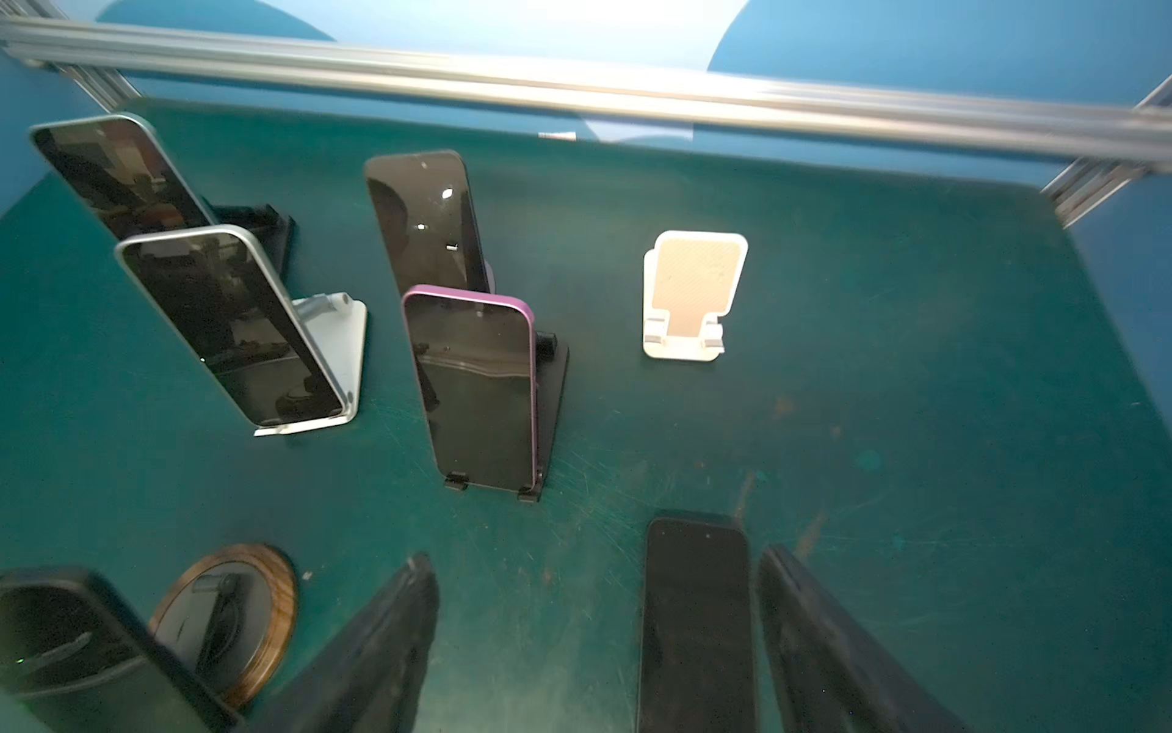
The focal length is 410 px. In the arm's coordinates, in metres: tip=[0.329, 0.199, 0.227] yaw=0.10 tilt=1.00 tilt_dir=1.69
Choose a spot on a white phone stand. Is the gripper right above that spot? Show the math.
White phone stand: at (694, 295)
Spot straight below the gripper: (594, 587)
Gap right in the picture ≈ 0.082 m
Gap up in the picture ≈ 0.185 m
Picture right, in the arm's axes = (cos(yaw), sin(yaw)) = (cos(0.10), sin(0.10)) = (0.995, 0.100)
Picture up, in the arm's axes = (-sin(yaw), cos(yaw)) = (-0.100, 0.995)
Move = gap right × picture right + gap up × picture up = 0.082 × (0.995, 0.100) + 0.185 × (-0.100, 0.995) = (0.063, 0.192) m
Target = tip + move = (0.329, 0.199) + (0.063, 0.192) = (0.392, 0.391) m
Distance to move = √(0.063² + 0.192²) = 0.202 m
Lined up (within 0.02 m)? 0.202 ≥ 0.02, so no
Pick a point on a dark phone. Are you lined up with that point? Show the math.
Dark phone: at (698, 622)
Spot straight below the gripper: (594, 587)
Gap right in the picture ≈ 0.066 m
Gap up in the picture ≈ -0.019 m
Picture right, in the arm's axes = (cos(yaw), sin(yaw)) = (cos(0.10), sin(0.10)) = (0.995, 0.100)
Picture up, in the arm's axes = (-sin(yaw), cos(yaw)) = (-0.100, 0.995)
Move = gap right × picture right + gap up × picture up = 0.066 × (0.995, 0.100) + (-0.019) × (-0.100, 0.995) = (0.068, -0.012) m
Target = tip + move = (0.329, 0.199) + (0.068, -0.012) = (0.397, 0.187) m
Distance to move = √(0.068² + (-0.012)²) = 0.069 m
Lined up (within 0.02 m)? 0.069 ≥ 0.02, so no
